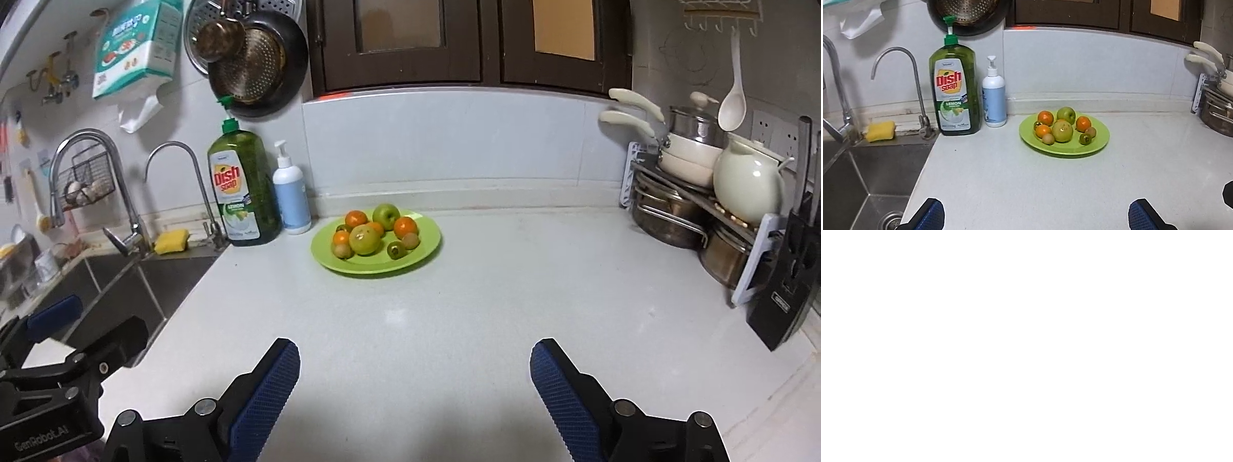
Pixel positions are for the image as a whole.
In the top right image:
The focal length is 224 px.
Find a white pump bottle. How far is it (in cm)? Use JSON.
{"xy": [994, 103], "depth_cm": 55.1}
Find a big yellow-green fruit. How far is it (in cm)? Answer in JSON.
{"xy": [1061, 131], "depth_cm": 49.1}
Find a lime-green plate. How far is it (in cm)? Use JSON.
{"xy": [1098, 144], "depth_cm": 48.9}
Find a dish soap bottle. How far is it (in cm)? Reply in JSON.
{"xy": [954, 93], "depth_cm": 49.0}
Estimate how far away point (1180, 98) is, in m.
0.714
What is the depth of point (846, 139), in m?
0.516
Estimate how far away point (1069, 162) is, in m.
0.457
